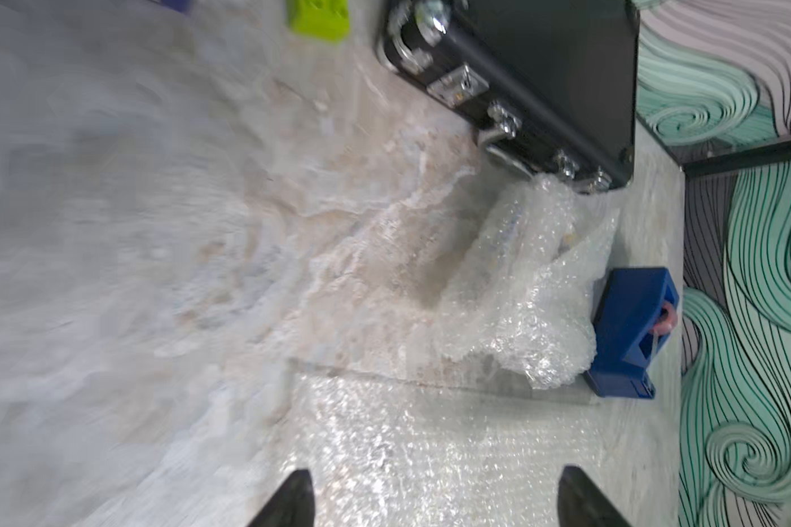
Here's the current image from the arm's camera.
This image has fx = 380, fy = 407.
With respect to the gripper tips, the lateral displacement of the bubble wrap at (519, 287) is 5.9 centimeters to the right.
The forward offset of the bubble wrap at (519, 287) from the gripper's fingertips along the tool axis is 16.9 centimeters.
